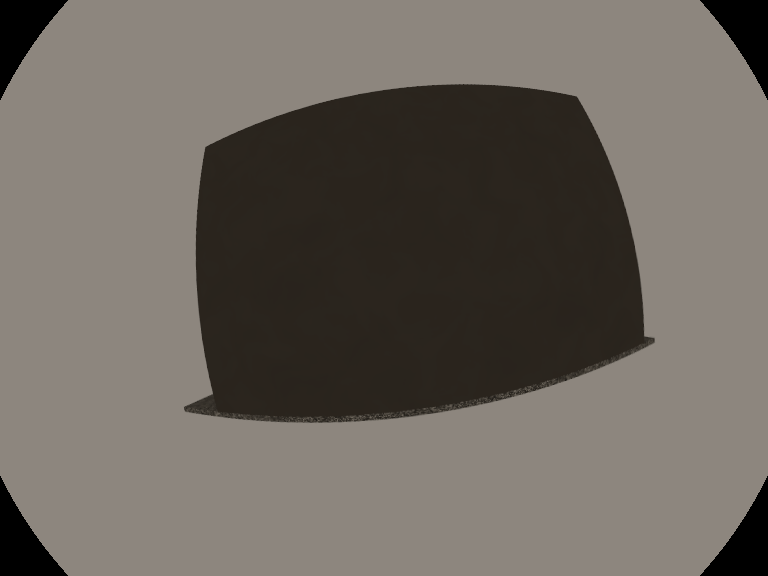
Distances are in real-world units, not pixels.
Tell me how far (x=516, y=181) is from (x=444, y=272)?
916 millimetres

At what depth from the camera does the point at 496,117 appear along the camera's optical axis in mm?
1677

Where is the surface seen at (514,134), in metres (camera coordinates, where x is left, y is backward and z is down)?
(-1.067, -1.658, -1.255)

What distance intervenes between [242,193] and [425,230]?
4.957 feet

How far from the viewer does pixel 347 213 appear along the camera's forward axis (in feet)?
5.668

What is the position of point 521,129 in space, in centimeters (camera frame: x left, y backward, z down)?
(-114.9, -165.5, -132.5)

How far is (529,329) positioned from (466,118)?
1699mm

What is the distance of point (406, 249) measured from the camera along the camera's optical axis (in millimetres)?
1682

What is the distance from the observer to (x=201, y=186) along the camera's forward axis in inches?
73.58

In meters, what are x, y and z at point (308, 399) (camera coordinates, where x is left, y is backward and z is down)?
(0.544, -1.684, 0.803)

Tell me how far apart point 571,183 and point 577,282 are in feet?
2.690

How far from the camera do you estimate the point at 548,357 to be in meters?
1.558

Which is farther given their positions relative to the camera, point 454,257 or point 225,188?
point 225,188

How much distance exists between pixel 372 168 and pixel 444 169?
1.711 ft

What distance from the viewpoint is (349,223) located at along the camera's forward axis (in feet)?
5.652

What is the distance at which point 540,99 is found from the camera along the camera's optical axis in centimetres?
165.1

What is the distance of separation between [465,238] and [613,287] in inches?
54.58

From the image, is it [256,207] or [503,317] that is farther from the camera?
[256,207]

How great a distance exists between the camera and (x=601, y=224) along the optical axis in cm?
156.1

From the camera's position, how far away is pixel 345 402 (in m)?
1.662

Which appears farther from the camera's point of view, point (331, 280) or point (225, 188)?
point (225, 188)
